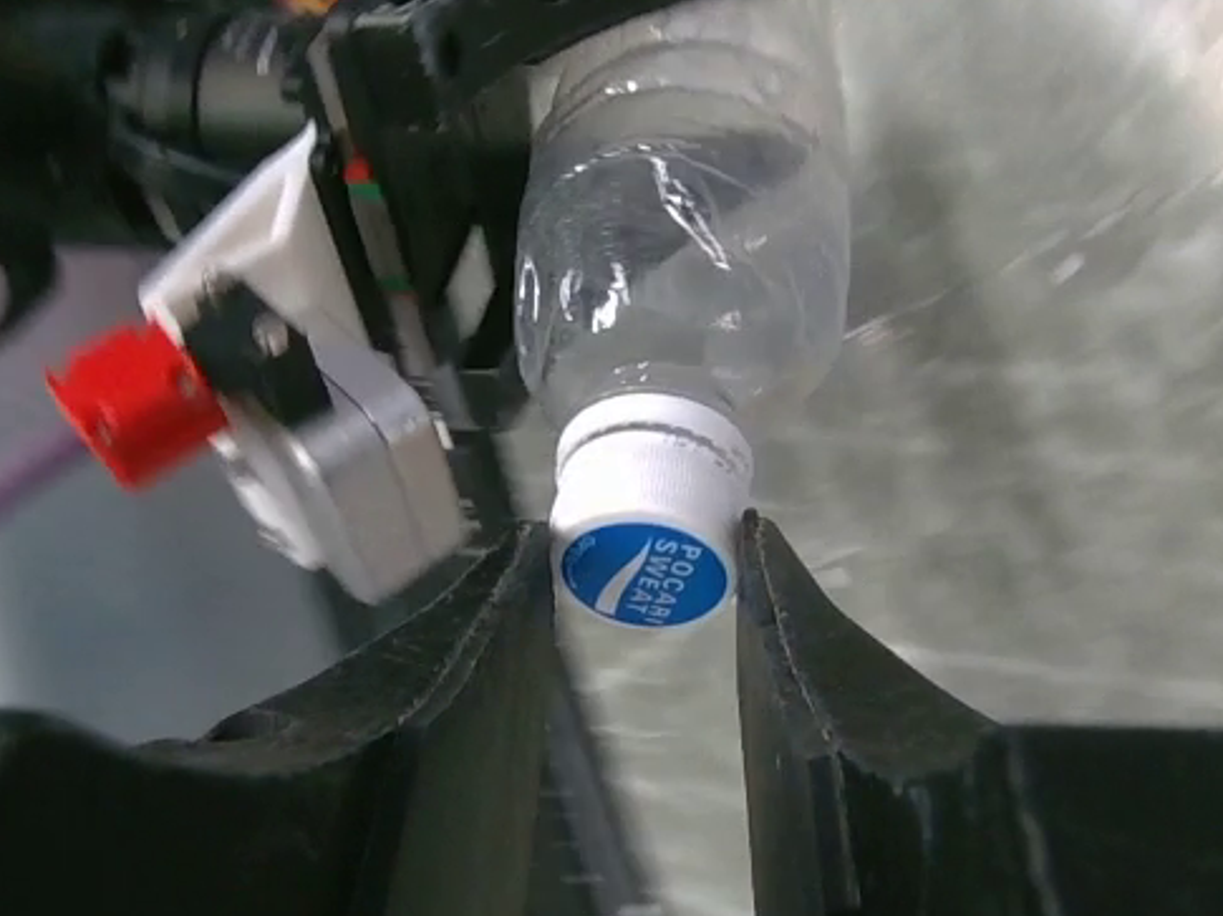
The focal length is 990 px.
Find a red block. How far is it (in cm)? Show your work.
Location: (134, 397)
Endpoints: (96, 339), (177, 461)
Apparent size = √((177 - 96)² + (461 - 339)²) = 146 px
Real size ≈ 2.3 cm
Depth = focal length × real size / apparent size = 990 × 2.3 / 146 = 15.6 cm
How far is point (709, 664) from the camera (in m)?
0.09
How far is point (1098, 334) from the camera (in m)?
0.33
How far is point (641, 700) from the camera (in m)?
0.08
